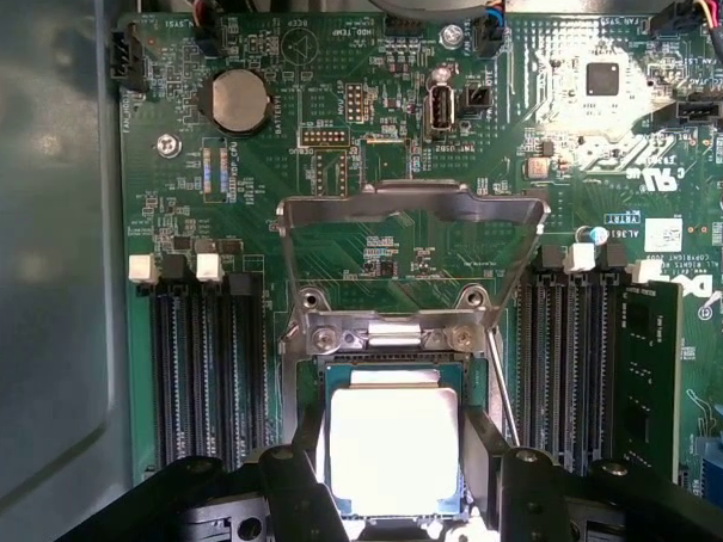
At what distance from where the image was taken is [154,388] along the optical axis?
0.16 m

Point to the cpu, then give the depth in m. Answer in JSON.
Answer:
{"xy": [394, 444], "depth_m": 0.150}

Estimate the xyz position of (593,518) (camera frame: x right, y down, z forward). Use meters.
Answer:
(0.046, 0.049, 0.093)

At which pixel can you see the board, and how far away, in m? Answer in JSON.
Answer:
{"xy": [334, 252], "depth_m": 0.161}

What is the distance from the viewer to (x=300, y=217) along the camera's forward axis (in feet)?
0.35

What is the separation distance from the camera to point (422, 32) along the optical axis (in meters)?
0.16

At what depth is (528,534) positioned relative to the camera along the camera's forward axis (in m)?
0.08

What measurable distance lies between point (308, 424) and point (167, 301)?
6.4 centimetres

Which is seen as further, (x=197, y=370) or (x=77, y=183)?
(x=197, y=370)

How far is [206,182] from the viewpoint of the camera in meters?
0.16

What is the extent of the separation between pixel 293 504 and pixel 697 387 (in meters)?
0.16

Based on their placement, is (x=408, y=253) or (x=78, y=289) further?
(x=408, y=253)

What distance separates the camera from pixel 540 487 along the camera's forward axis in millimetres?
92

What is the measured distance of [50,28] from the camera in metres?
0.12

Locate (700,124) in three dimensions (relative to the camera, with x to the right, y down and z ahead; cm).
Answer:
(11.4, -4.9, 15.7)

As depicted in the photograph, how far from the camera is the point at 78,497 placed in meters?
0.14

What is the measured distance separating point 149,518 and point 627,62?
189 mm

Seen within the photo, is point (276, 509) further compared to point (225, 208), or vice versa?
point (225, 208)

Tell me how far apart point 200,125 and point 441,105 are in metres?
0.08
